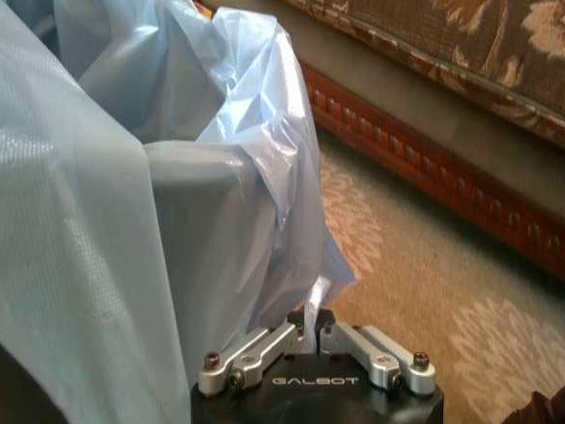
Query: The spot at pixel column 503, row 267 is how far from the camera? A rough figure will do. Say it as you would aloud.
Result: seven hundred forty-three millimetres
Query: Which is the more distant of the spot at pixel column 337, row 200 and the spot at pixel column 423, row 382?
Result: the spot at pixel column 337, row 200
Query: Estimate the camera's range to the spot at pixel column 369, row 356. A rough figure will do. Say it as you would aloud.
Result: one hundred thirty-three millimetres
